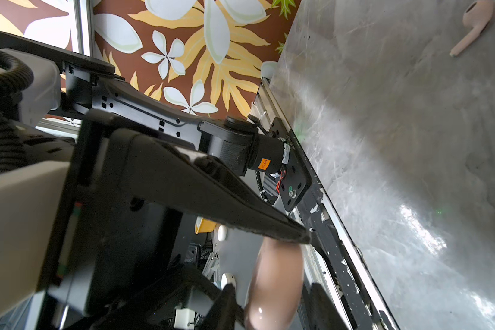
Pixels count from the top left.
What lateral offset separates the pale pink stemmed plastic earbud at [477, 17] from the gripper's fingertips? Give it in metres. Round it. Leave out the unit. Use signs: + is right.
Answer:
0.15
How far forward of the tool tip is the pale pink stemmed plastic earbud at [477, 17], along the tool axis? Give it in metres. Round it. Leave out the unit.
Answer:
0.12
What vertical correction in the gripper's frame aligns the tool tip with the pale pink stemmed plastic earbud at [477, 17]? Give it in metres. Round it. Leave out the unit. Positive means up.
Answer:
0.12
